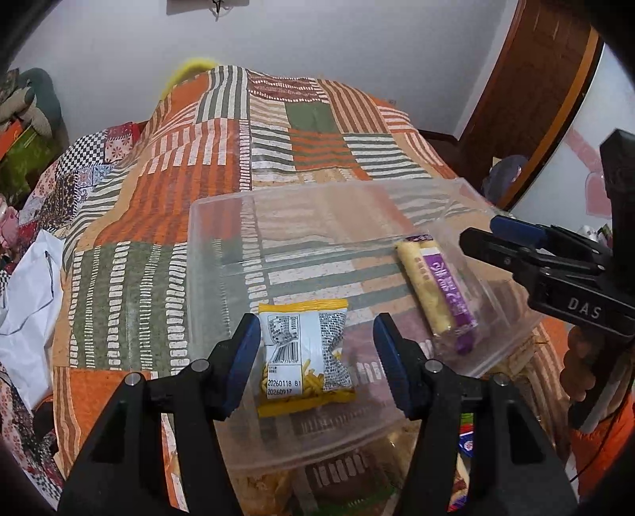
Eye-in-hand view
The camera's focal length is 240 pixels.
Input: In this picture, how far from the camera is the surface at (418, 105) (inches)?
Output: 60.2 inches
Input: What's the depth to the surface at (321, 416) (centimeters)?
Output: 14.3 centimeters
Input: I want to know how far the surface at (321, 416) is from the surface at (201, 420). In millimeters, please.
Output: 120 millimeters
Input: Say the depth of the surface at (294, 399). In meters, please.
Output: 0.132 meters
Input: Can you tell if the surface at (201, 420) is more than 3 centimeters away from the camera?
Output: yep
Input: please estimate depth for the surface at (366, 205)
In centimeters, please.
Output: 20.2 centimeters
